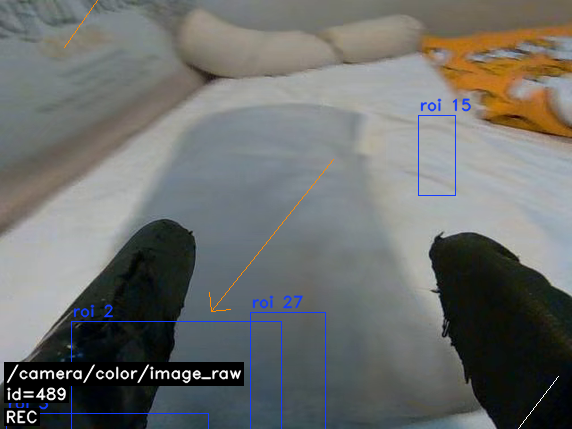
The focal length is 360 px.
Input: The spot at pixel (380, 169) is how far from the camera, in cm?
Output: ~56.2 centimetres
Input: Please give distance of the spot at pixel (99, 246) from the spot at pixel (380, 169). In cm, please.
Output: ~41.5 centimetres
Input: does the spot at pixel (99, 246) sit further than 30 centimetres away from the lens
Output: yes
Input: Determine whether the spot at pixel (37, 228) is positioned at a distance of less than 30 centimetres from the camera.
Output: no
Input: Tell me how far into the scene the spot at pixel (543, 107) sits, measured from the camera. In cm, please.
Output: ~54.7 centimetres
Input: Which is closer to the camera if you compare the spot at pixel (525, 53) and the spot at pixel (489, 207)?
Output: the spot at pixel (489, 207)
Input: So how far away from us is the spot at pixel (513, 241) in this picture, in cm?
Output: ~39.1 centimetres
